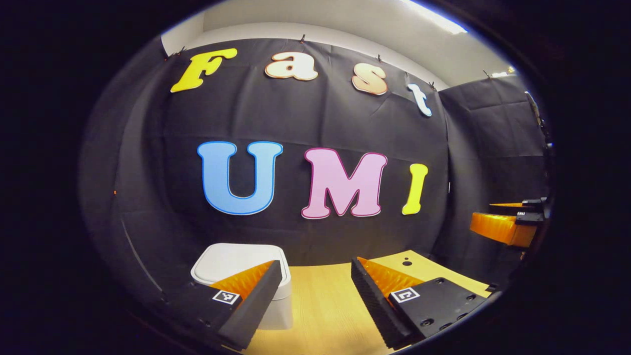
In camera coordinates, the spot at pixel x=300, y=190 has a depth of 0.613 m.
Measured from the camera, the farther of the spot at pixel x=398, y=199 and the spot at pixel x=288, y=106 is the spot at pixel x=398, y=199.
The spot at pixel x=353, y=215 lies at roughly 0.658 m from the camera.
distance from the spot at pixel x=353, y=215 to the spot at pixel x=398, y=199 is roughly 0.250 m
